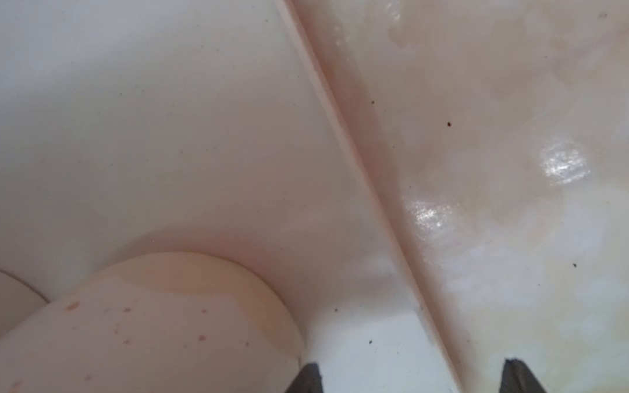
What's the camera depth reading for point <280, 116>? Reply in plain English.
127 millimetres or so.
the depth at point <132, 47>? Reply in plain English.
Depth: 130 millimetres.
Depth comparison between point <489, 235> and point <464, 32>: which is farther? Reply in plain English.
I think point <489, 235>.
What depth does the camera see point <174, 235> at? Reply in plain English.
I'd say 155 millimetres.
